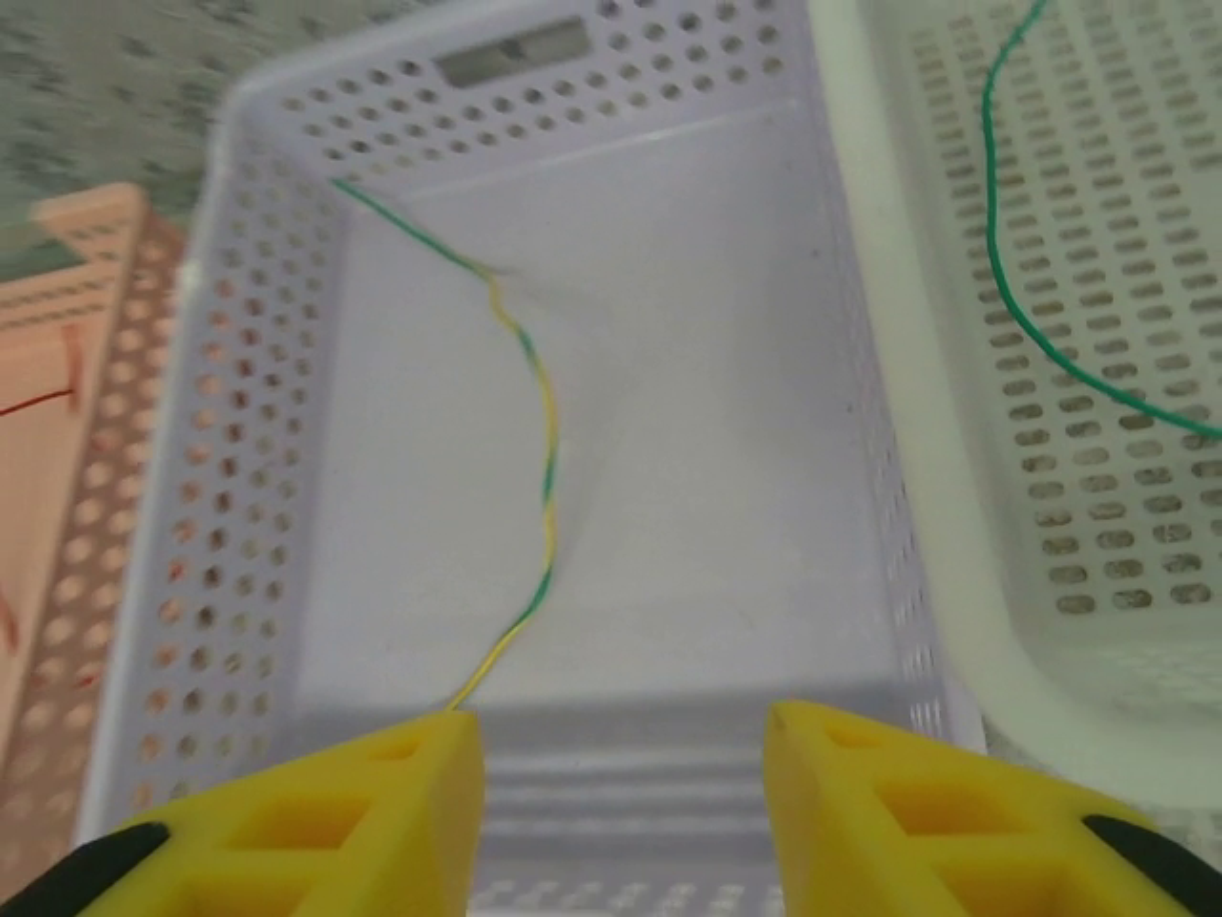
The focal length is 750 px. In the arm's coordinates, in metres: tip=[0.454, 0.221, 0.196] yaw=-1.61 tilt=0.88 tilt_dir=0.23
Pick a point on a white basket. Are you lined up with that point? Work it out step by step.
White basket: pixel (1146, 191)
Spot straight below the gripper: (781, 759)
Offset right in the picture ≈ 0.152 m
Offset up in the picture ≈ 0.189 m
Picture right, in the arm's axes = (cos(yaw), sin(yaw)) = (cos(-1.61), sin(-1.61)) = (-0.039, -0.999)
Picture up, in the arm's axes = (-sin(yaw), cos(yaw)) = (0.999, -0.039)
Move = offset right · picture right + offset up · picture up = 0.152 · (-0.039, -0.999) + 0.189 · (0.999, -0.039) = (0.183, -0.159) m
Goal = tip + move = (0.454, 0.221) + (0.183, -0.159) = (0.637, 0.062) m
Length of the move = √(0.183² + (-0.159)²) = 0.242 m
Lined up (within 0.02 m)? 0.242 ≥ 0.02, so no
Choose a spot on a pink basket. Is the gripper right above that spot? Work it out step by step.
Pink basket: pixel (96, 574)
Spot straight below the gripper: (781, 759)
Offset right in the picture ≈ -0.244 m
Offset up in the picture ≈ 0.068 m
Picture right, in the arm's axes = (cos(yaw), sin(yaw)) = (cos(-1.61), sin(-1.61)) = (-0.039, -0.999)
Picture up, in the arm's axes = (-sin(yaw), cos(yaw)) = (0.999, -0.039)
Move = offset right · picture right + offset up · picture up = -0.244 · (-0.039, -0.999) + 0.068 · (0.999, -0.039) = (0.077, 0.241) m
Goal = tip + move = (0.454, 0.221) + (0.077, 0.241) = (0.531, 0.462) m
Length of the move = √(0.077² + 0.241²) = 0.253 m
Lined up (within 0.02 m)? 0.253 ≥ 0.02, so no
